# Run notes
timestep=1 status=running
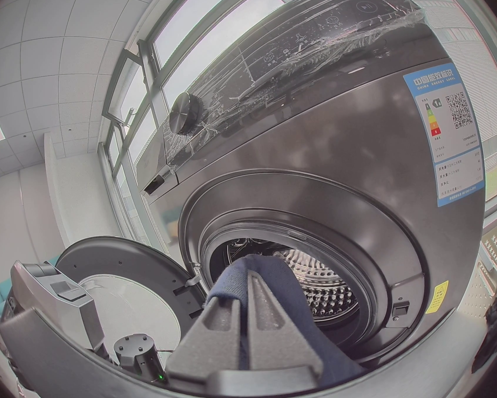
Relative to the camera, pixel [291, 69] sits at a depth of 99 millimeters.
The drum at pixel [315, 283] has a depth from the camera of 478 millimeters.
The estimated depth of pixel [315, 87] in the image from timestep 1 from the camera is 101 millimeters.
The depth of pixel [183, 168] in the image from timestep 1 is 221 millimeters.
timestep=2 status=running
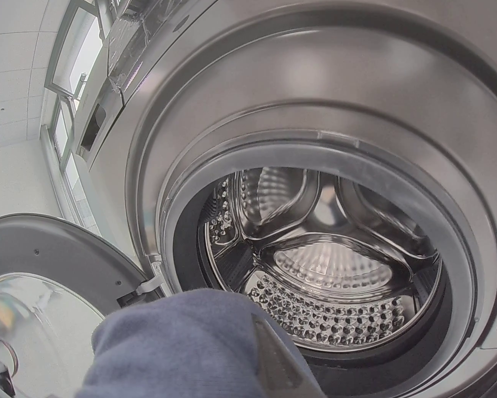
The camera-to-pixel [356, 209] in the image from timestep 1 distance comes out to 122 millimeters.
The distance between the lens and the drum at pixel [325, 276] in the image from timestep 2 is 447 millimeters.
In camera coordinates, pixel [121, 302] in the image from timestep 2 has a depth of 219 millimeters.
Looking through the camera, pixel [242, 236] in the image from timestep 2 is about 547 millimeters away.
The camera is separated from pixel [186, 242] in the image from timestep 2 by 238 millimeters.
